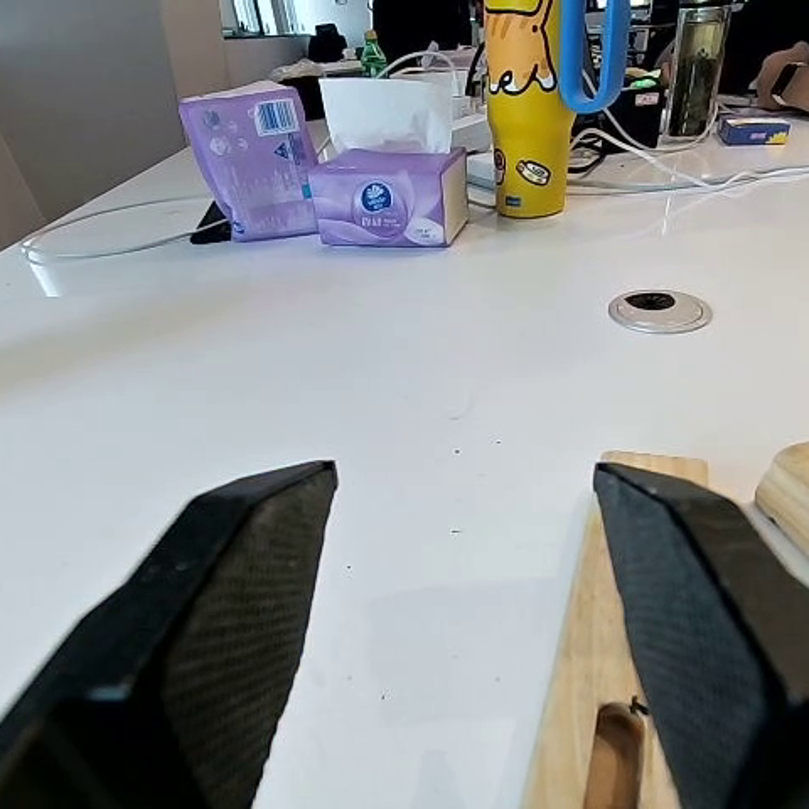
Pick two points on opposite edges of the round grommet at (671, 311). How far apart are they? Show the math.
True span ≈ 5.9 cm
Endpoints: (609, 311), (710, 311)
Span in pixels = 710 - 609 = 101 px
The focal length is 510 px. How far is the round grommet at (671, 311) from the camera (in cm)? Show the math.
Distance = focal length · true span / span in pixels = 510 · 5.9 / 101 = 29.8 cm
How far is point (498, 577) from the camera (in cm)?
17.0
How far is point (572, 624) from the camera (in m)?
0.145
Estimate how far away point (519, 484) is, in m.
0.205
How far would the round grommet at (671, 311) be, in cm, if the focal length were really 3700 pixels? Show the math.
Distance = focal length · true span / span in pixels = 3700 · 5.9 / 101 = 216.1 cm
